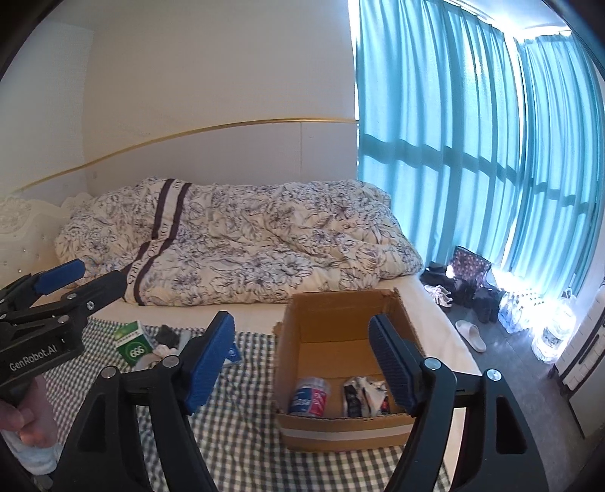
<question>Quick one: depth of the spot at pixel (371, 116)?</question>
<answer>121.2 cm</answer>
<question>The spot at pixel (466, 208) — depth?</question>
<answer>150.6 cm</answer>
<question>how far between the spot at pixel (371, 116) and the spot at pixel (348, 240)</question>
<answer>96.6 cm</answer>
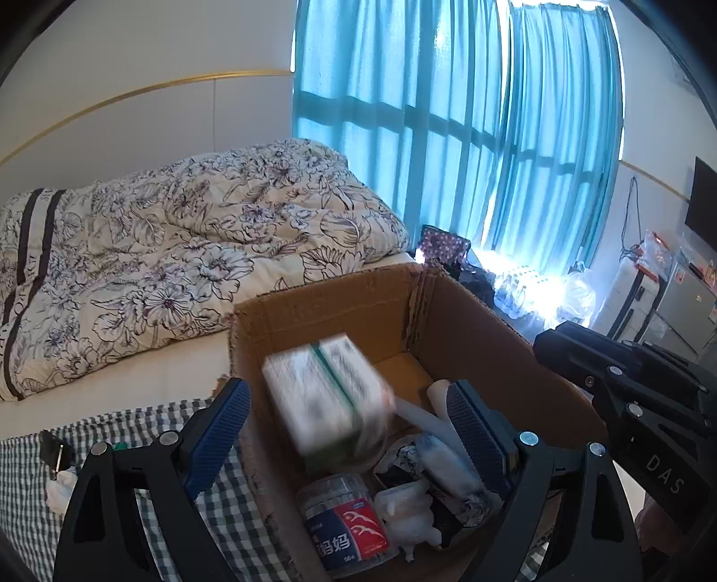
<question>Quick one: depth of the spot at pixel (497, 289)?</question>
<answer>153.8 cm</answer>
<question>The spot at pixel (146, 276) — depth?</question>
<answer>41.3 cm</answer>
<question>how far between the spot at pixel (321, 117) and the spot at pixel (221, 294)</question>
<answer>109.5 cm</answer>
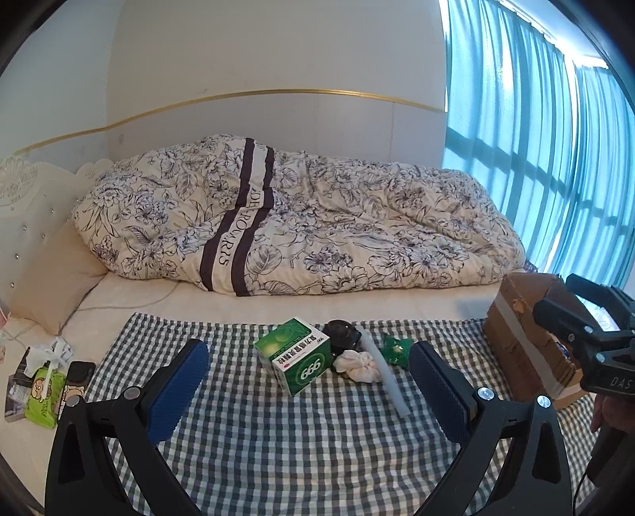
<question>Quick one: depth of the spot at pixel (474, 316)?</question>
<answer>49.3 cm</answer>
<question>The spot at pixel (166, 112) — depth?</question>
<answer>98.3 cm</answer>
<question>how far between the spot at pixel (474, 316) and the spot at pixel (316, 240)</question>
<answer>47.0 cm</answer>
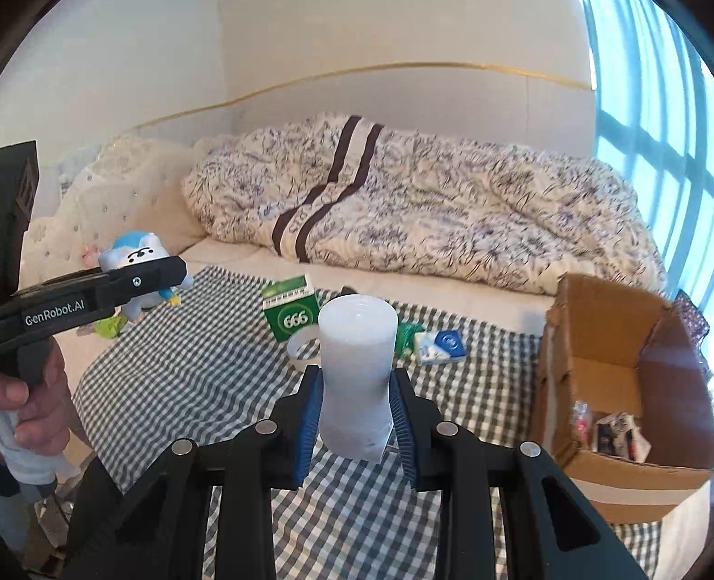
<question>Quick one: depth of the spot at pixel (551, 293)?</question>
<answer>48.5 cm</answer>
<question>The spot at pixel (383, 67) — depth?</question>
<answer>102.0 cm</answer>
<question>how far between the spot at pixel (281, 354) and the spot at pixel (157, 146)</question>
<answer>142.6 cm</answer>
